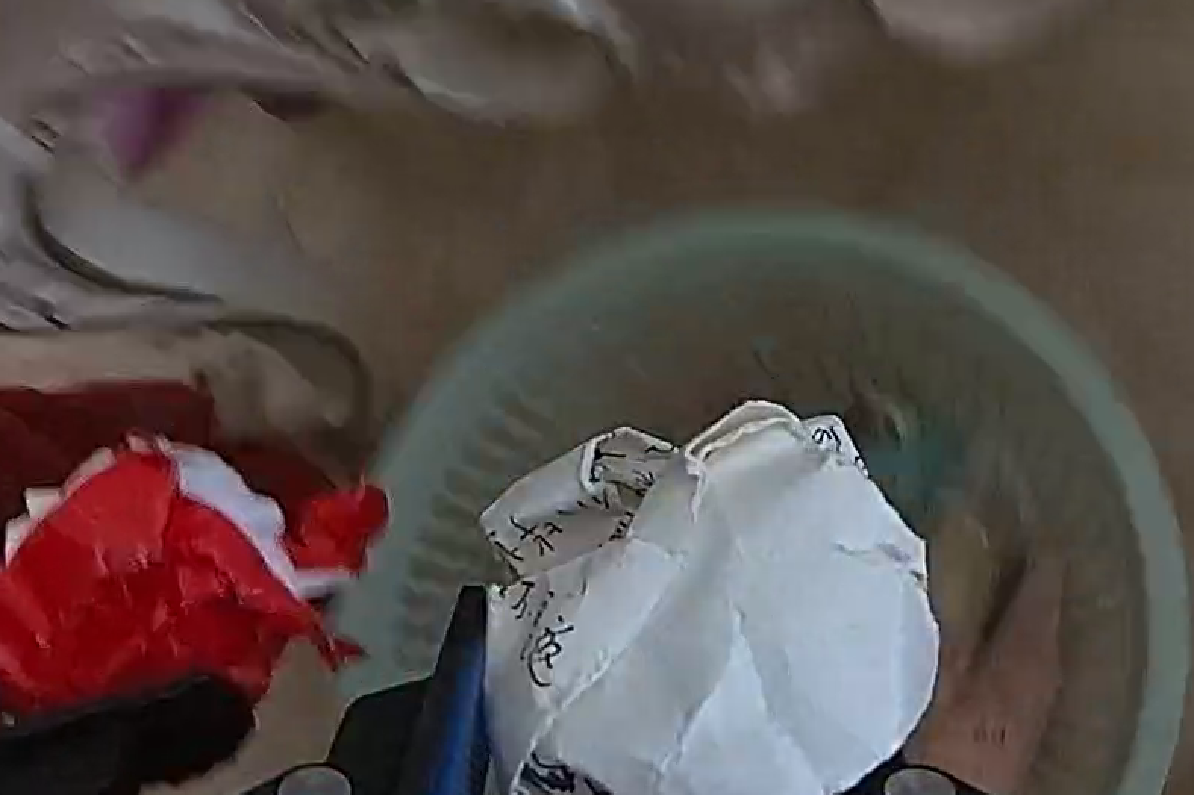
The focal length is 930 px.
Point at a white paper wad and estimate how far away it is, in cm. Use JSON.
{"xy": [715, 632], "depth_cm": 8.9}
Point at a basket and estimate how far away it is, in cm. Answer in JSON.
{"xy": [690, 318], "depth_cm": 30.6}
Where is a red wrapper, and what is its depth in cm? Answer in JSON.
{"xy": [134, 585], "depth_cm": 12.5}
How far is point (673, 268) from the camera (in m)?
0.285
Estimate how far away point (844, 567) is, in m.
0.095
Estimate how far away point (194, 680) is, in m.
0.124
